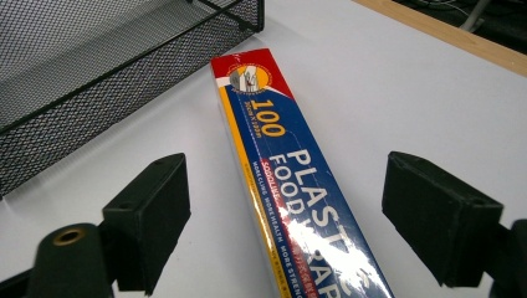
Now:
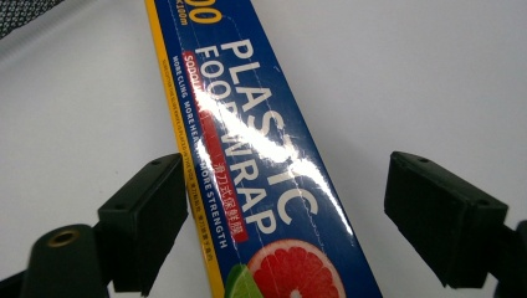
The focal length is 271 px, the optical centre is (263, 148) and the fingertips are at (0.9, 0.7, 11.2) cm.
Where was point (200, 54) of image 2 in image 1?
[273, 160]
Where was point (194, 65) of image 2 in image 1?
[269, 169]
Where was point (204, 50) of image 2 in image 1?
[275, 157]
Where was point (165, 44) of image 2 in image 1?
[246, 152]
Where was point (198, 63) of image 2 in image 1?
[272, 168]
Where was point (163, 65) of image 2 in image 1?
[245, 167]
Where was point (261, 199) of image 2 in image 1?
[327, 275]
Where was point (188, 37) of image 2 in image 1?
[263, 148]
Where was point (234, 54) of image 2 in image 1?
[297, 161]
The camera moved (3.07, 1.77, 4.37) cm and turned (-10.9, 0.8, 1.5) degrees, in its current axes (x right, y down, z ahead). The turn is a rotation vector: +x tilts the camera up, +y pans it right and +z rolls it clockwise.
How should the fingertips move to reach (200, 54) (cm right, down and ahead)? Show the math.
Match in image 1: (273, 160)
Lens distortion: small
With the camera's turn undone = (273, 160) rotated by (10.9, -0.8, -1.5) degrees = (269, 108)
Parallax in x = 269 - 200 = 69 px
Pixels from centre = 269 - 263 = 6 px
Depth = (focal length · move right - pixels from centre · move ahead) / parallax = (271 · 3.07 - 6 · 4.37) / 69 = (831.97 - 26.22) / 69 = 805.75 / 69 = 11.7 cm
Right of the camera = (x - centre x) · depth / focal length = (200 - 263) · 11.7 / 271 = -2.7 cm
Down from the camera = (y - centre y) · depth / focal length = (54 - 148) · 11.7 / 271 = -4.1 cm
From the fingertips = (right, down, depth) - fingertips = (-2.7, -4.1, 11.7) - (0.9, 0.7, 11.2) = (-3.6, -4.8, 0.5) cm
Would the fingertips close on that exact spot? no
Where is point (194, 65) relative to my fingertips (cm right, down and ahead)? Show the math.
Match in image 1: (269, 169)
Lens distortion: small
With the camera's turn undone = (269, 169) rotated by (10.9, -0.8, -1.5) degrees = (265, 117)
Parallax in x = 265 - 194 = 71 px
Pixels from centre = 265 - 263 = 2 px
Depth = (focal length · move right - pixels from centre · move ahead) / parallax = (271 · 3.07 - 2 · 4.37) / 71 = (831.97 - 8.74) / 71 = 823.23 / 71 = 11.6 cm
Right of the camera = (x - centre x) · depth / focal length = (194 - 263) · 11.6 / 271 = -3.0 cm
Down from the camera = (y - centre y) · depth / focal length = (65 - 148) · 11.6 / 271 = -3.6 cm
From the fingertips = (right, down, depth) - fingertips = (-3.0, -3.6, 11.6) - (0.9, 0.7, 11.2) = (-3.9, -4.3, 0.4) cm
Would the fingertips close on that exact spot? no
